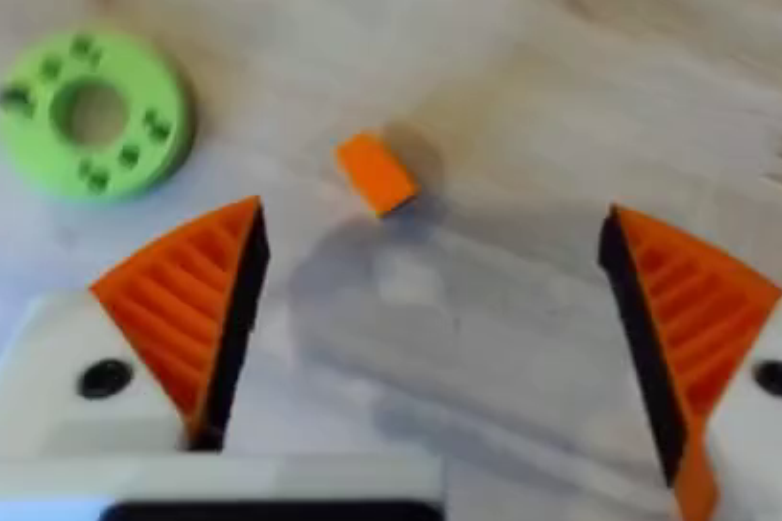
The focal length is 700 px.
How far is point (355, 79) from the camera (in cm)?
37.3
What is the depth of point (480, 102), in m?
0.378
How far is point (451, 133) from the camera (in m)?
0.375
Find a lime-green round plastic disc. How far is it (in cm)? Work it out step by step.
Location: (87, 58)
Edge pixels: (94, 31), (94, 198)
Apparent size = 198 - 31 = 167 px
Real size ≈ 8.2 cm
Depth = focal length · real size / apparent size = 700 · 8.2 / 167 = 34.4 cm
